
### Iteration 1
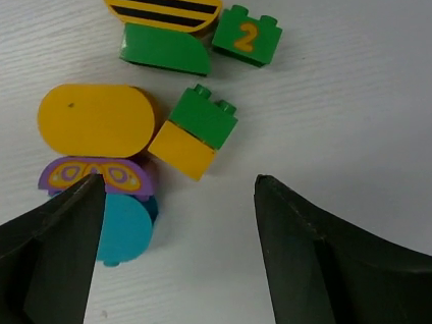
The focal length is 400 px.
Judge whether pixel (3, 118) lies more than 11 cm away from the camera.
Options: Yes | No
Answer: Yes
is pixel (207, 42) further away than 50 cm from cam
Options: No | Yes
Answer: No
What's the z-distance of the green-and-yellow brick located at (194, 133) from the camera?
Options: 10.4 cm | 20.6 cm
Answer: 20.6 cm

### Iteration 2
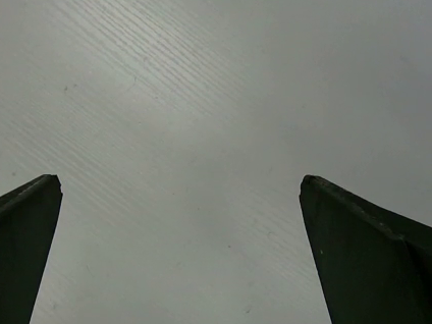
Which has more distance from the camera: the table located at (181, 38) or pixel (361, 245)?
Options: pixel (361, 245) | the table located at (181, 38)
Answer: the table located at (181, 38)
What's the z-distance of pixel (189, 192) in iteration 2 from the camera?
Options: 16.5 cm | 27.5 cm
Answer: 27.5 cm
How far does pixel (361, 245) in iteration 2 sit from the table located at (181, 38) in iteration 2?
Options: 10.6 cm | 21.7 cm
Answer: 21.7 cm
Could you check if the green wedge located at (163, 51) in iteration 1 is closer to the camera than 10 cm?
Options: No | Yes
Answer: No
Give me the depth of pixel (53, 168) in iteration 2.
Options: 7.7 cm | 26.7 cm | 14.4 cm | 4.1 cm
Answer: 26.7 cm
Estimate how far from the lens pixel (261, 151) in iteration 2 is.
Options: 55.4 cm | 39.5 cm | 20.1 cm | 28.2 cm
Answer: 28.2 cm
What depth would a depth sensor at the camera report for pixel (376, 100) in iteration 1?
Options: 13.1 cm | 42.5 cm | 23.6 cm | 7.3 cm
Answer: 23.6 cm
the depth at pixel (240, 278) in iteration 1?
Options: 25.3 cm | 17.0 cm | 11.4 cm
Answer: 25.3 cm
